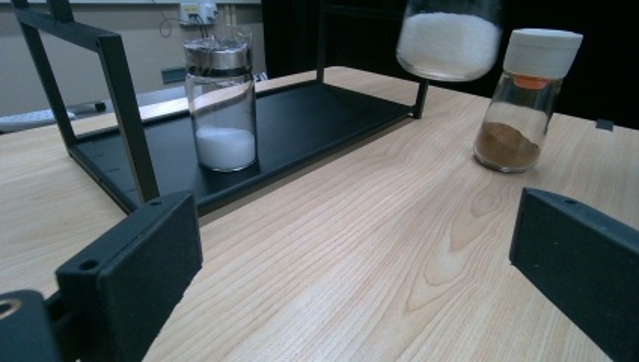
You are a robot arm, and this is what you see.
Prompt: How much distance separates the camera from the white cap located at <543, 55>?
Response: 12.9 in.

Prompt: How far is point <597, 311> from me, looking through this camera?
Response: 2.8 in.

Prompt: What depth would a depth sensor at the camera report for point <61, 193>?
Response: 12.2 in.

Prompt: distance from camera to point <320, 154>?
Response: 15.5 in.

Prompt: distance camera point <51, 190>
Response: 12.2 in.

